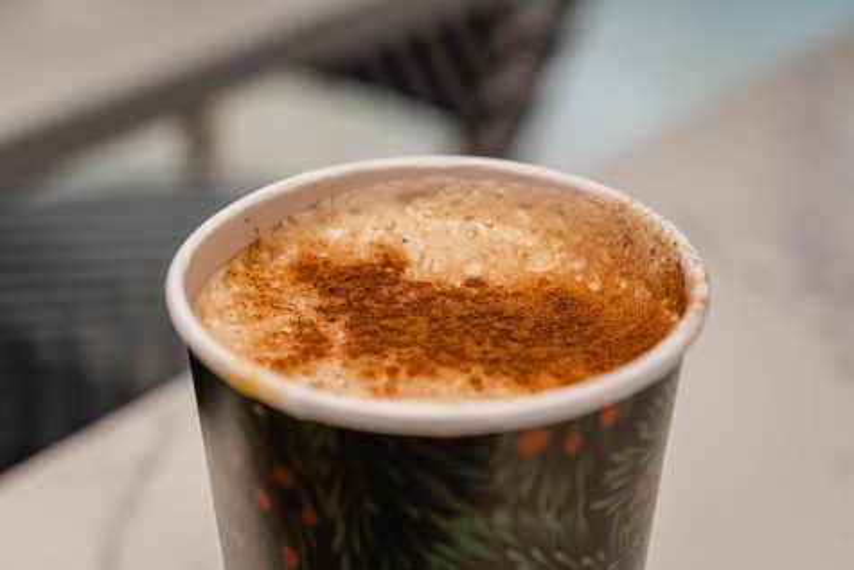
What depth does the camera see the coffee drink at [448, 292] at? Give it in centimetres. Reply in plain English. The z-distance from the camera to the coffee drink at [448, 292] is 26.8 centimetres.
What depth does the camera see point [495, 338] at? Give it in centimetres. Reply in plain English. The z-distance from the camera to point [495, 338] is 24.9 centimetres.
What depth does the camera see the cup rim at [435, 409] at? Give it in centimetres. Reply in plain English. The z-distance from the camera to the cup rim at [435, 409] is 20.9 centimetres.
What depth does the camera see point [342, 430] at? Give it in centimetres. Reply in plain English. The z-distance from the camera to point [342, 430] is 21.3 centimetres.
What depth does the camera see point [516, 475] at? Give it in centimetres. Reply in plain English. The z-distance from the camera to point [516, 475] is 21.7 centimetres.
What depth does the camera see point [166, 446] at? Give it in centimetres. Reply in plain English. The z-distance from the camera to point [166, 446] is 33.3 centimetres.
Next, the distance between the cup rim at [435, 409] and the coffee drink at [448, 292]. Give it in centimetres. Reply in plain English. Measured in 3D, the distance from the cup rim at [435, 409] to the coffee drink at [448, 292] is 6.1 centimetres.
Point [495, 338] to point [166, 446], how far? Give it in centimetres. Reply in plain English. The segment joining point [495, 338] and point [166, 446] has a length of 11.1 centimetres.
